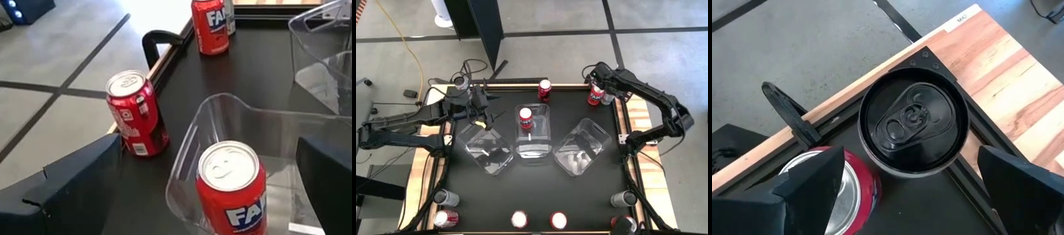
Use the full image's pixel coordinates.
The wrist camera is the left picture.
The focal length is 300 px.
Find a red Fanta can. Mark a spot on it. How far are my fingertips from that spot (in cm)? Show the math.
Where the fingertips would meet: pixel (211, 149), depth ≈ 11.0 cm
Red Fanta can: pixel (228, 193), depth ≈ 24.8 cm
Forward = object depth - fingertip depth = 24.8 - 11.0 = 13.8 cm
Right of the fingertips ≈ 2.8 cm
Down from the fingertips ≈ 6.0 cm
Total distance = √(forward² + right² + down²) = √(13.8² + 2.8² + 6.0²) = 15.3 cm
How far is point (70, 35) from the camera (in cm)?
263.9
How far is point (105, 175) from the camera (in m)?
0.089
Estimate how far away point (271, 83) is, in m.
0.534
